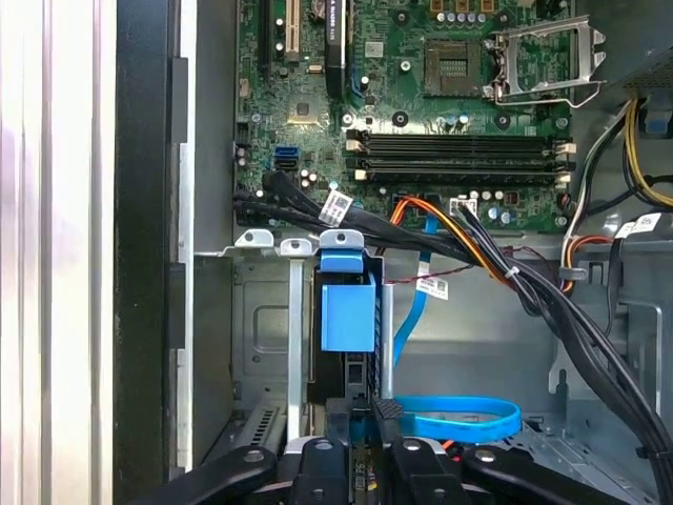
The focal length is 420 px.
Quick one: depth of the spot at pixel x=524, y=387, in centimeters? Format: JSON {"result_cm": 32.2}
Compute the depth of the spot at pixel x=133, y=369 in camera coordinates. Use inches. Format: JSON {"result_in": 5.8}
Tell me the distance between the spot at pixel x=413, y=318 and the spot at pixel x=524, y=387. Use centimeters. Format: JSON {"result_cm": 13.6}
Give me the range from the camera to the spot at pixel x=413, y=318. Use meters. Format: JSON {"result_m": 0.255}
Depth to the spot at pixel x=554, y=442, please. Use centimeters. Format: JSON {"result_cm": 29.4}
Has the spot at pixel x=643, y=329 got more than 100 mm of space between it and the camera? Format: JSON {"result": true}
